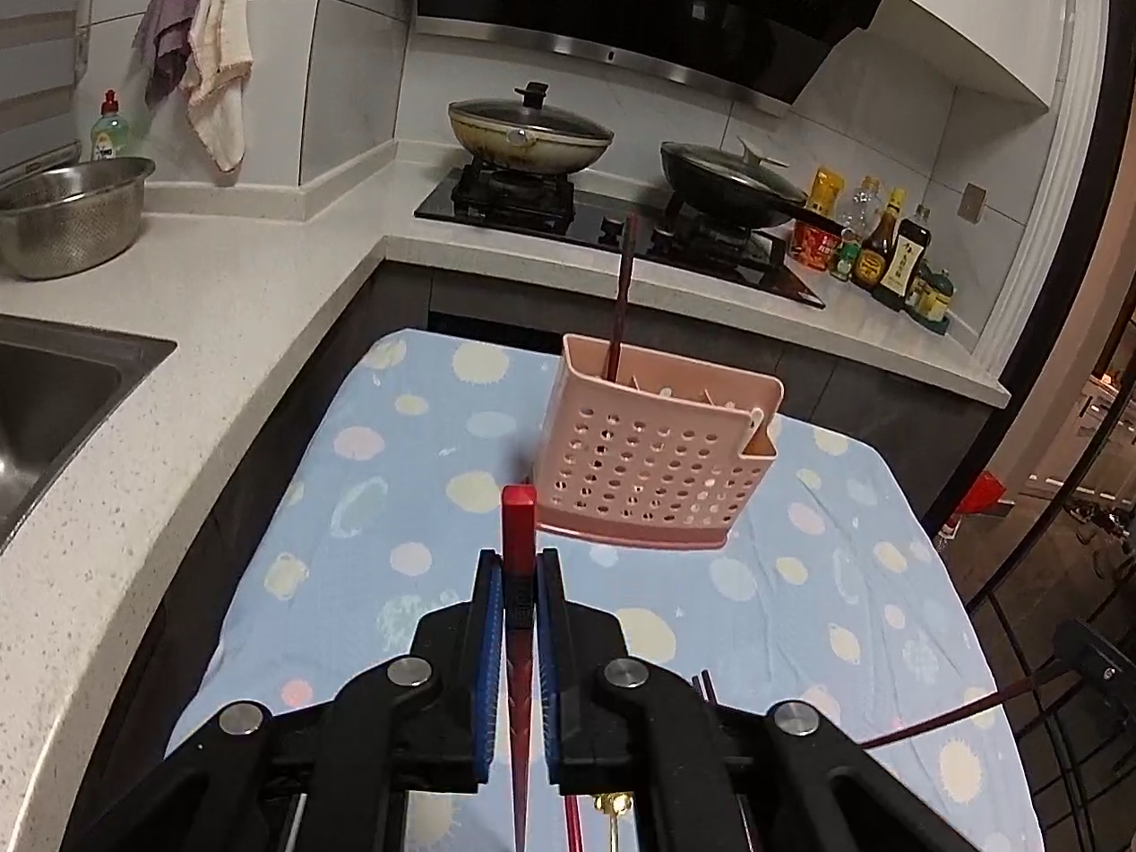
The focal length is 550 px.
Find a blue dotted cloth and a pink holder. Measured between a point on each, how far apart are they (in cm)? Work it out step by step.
Blue dotted cloth: pixel (828, 601), depth ≈ 41.9 cm
Pink holder: pixel (658, 456), depth ≈ 38.8 cm
Gap across the image ≈ 22.3 cm
Depth gap = 41.9 - 38.8 = 3.1 cm
Distance = √(gap across the image² + depth gap²) = √(22.3² + 3.1²) = 22.5 cm
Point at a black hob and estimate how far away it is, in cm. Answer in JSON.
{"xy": [484, 197], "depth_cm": 94.6}
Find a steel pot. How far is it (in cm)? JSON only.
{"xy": [524, 136], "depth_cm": 83.8}
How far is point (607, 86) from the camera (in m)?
1.110
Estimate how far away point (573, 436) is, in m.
0.386
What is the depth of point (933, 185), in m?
1.121
